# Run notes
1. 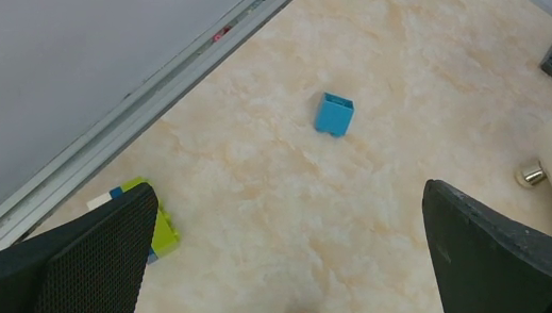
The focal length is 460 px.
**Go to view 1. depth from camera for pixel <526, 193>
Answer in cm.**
46.9

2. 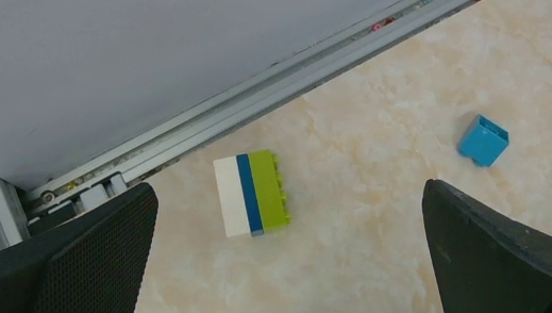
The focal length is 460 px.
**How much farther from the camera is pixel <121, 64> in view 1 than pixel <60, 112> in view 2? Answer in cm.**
8.0

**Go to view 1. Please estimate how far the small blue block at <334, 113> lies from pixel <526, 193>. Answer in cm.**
22.1

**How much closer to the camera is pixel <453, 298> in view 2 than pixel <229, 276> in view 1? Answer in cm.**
27.8

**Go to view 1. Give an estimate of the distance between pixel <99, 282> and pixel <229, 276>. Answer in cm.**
30.2

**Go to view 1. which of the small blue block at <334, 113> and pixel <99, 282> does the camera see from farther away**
small blue block at <334, 113>

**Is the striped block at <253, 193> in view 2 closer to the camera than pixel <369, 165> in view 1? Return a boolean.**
true

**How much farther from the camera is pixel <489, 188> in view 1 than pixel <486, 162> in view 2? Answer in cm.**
6.6

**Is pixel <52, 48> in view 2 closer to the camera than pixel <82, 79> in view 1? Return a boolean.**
true

